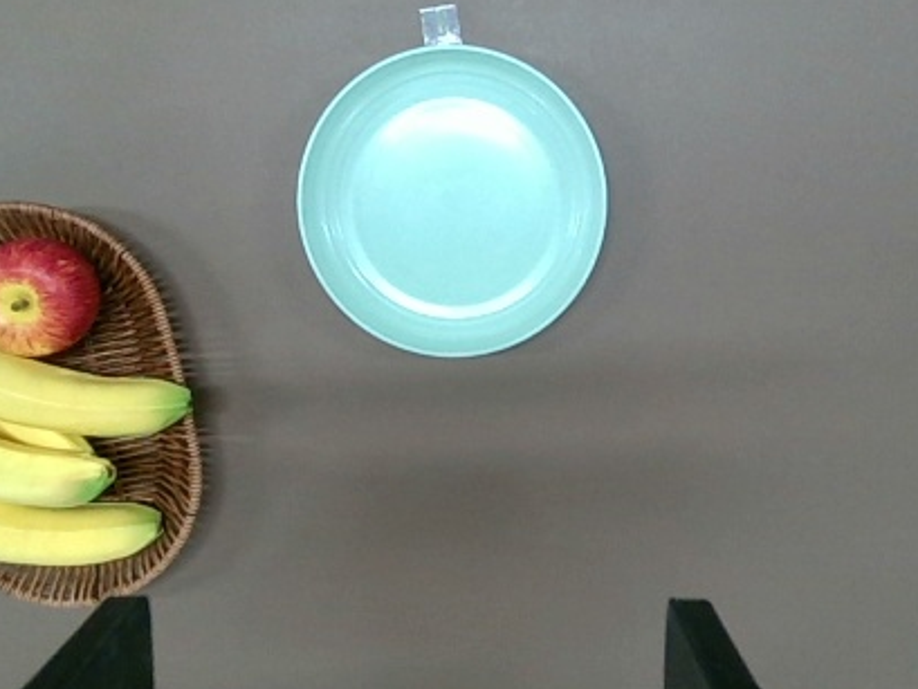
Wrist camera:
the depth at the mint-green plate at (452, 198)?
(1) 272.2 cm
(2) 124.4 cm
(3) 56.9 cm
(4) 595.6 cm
3
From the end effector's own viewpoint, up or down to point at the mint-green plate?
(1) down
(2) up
2
